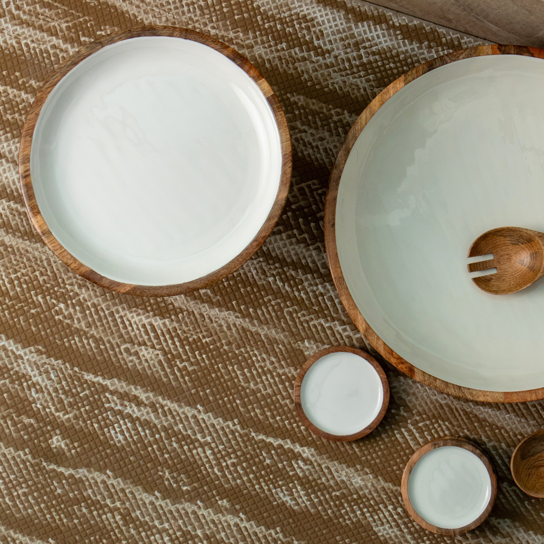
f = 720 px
For my depth test, please say which of point (107, 117) and point (234, 299) is the farther object. Reply in plain English.
Answer: That would be point (234, 299).
Camera distance of the round wooden plate located at (143, 202)? In centimeters, please. No need to be exact. Reply in plain English.
Answer: The depth is 77 centimeters.
Report the depth value at point (522, 351). In centimeters, please. No need to be exact. Reply in plain English.
Answer: Roughly 84 centimeters.
